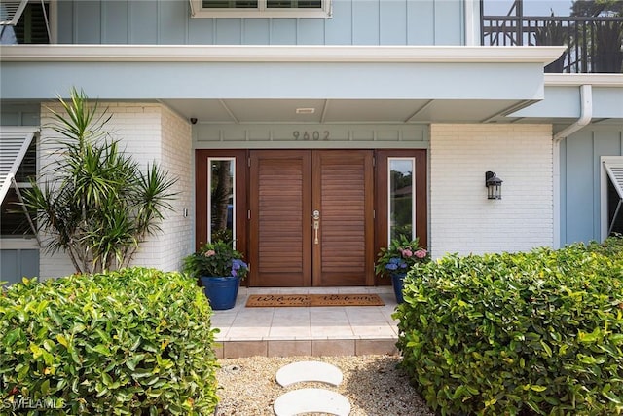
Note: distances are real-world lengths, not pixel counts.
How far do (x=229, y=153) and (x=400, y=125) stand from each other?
2.53 meters

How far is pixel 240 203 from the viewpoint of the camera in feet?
18.7

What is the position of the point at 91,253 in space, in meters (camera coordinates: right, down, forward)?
(-2.41, 0.50, 4.27)

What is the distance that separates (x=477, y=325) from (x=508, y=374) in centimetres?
30

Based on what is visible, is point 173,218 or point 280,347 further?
point 173,218

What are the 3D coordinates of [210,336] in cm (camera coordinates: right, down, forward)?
(-67, 85, 257)

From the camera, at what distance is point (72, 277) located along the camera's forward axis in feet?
8.78

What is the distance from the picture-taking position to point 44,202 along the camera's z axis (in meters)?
3.96

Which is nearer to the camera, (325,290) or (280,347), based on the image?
(280,347)

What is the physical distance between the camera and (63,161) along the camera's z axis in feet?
13.8

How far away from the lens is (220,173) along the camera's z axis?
5719 mm

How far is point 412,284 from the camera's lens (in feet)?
9.52

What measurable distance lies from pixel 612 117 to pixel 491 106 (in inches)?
72.7

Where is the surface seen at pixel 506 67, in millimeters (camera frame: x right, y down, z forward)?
(2060, -1479, 4105)

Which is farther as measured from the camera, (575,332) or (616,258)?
(616,258)

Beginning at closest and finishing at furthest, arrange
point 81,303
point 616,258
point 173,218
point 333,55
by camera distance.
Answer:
point 81,303, point 616,258, point 333,55, point 173,218

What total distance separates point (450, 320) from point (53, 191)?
166 inches

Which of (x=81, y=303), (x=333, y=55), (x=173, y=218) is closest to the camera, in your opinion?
(x=81, y=303)

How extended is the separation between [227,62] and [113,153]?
150 centimetres

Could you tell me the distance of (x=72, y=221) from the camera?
13.2 ft

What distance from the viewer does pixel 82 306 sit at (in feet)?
6.84

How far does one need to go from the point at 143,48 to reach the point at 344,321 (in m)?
3.53

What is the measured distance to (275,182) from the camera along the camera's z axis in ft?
18.7
